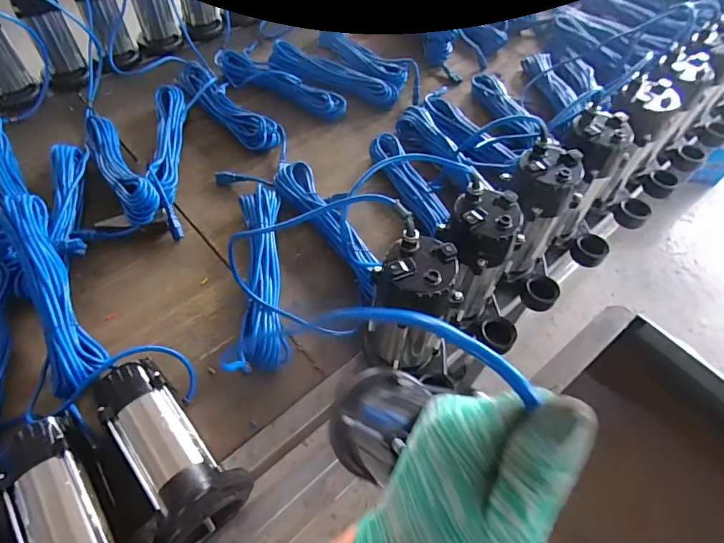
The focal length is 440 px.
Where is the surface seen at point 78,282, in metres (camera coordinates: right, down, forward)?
(-0.511, 0.020, 0.753)

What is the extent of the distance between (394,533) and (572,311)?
1.77m

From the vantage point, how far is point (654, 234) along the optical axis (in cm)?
204.7

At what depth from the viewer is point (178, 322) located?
71.2cm

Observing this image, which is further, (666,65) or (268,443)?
(666,65)

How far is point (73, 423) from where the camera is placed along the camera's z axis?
56.4 centimetres

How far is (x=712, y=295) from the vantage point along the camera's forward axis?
6.114ft

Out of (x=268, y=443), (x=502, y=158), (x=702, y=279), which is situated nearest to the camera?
(x=268, y=443)

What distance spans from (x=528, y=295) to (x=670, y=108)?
1.254ft

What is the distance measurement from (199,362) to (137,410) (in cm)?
13.8

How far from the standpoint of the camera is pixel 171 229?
2.614ft

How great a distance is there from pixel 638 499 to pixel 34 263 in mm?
1154

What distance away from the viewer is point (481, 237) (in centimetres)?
55.7

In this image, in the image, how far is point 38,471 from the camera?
49.6 cm

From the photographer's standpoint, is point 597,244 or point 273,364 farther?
point 597,244

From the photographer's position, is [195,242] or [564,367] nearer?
[564,367]

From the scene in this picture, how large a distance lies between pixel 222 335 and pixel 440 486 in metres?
0.58

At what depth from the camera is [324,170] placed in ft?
3.12

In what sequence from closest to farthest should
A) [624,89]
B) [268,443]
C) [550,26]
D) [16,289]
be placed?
[268,443], [16,289], [624,89], [550,26]

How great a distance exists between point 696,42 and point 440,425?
3.447 feet

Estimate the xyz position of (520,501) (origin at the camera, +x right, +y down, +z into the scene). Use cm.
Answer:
(6.4, 9.4, 18.3)

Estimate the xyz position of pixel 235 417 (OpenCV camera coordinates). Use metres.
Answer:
(-0.188, 0.215, 0.633)

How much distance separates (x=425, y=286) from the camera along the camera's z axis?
50.3 centimetres
